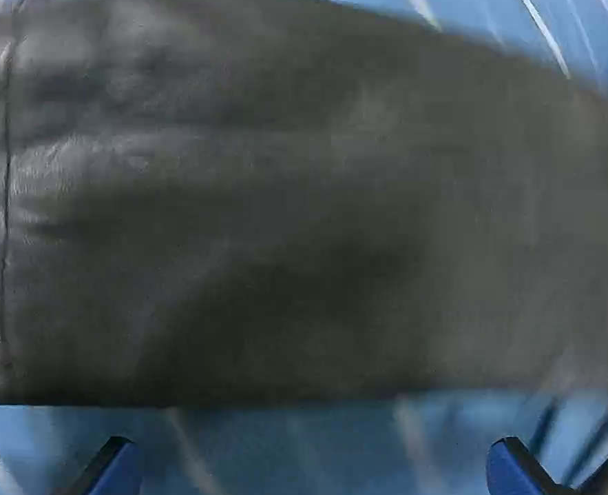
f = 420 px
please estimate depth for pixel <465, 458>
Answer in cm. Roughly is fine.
12cm
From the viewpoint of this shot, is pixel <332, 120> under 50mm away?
nope
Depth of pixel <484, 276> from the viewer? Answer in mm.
119mm
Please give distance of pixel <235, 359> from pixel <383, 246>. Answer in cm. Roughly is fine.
5cm
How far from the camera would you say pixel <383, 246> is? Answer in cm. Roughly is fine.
11cm
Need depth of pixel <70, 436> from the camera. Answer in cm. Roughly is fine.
9cm
